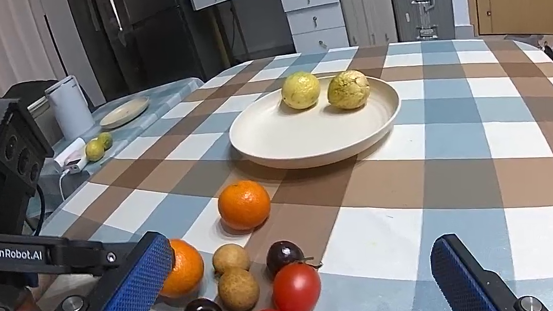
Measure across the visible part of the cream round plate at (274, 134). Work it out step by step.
Actual size ≈ 19.3 cm
Edge pixels: (237, 149), (397, 95)
Size in the image = √((397 - 237)² + (149 - 95)²) = 169 px
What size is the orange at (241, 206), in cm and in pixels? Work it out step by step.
Actual size ≈ 4.2 cm
Edge pixels: (220, 214), (269, 196)
Size in the image = √((269 - 220)² + (214 - 196)²) = 52 px
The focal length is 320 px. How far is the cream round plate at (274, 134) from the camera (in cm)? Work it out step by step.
Distance = focal length · actual size / size in the image = 320 · 19.3 / 169 = 36.5 cm
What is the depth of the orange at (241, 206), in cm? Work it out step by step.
Distance = focal length · actual size / size in the image = 320 · 4.2 / 52 = 25.8 cm
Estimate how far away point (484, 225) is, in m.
0.19
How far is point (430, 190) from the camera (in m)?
0.24
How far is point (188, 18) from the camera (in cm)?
200.8
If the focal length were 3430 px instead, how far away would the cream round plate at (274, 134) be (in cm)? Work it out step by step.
Distance = focal length · actual size / size in the image = 3430 · 19.3 / 169 = 391.7 cm
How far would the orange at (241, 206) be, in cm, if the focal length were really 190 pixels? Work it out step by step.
Distance = focal length · actual size / size in the image = 190 · 4.2 / 52 = 15.3 cm
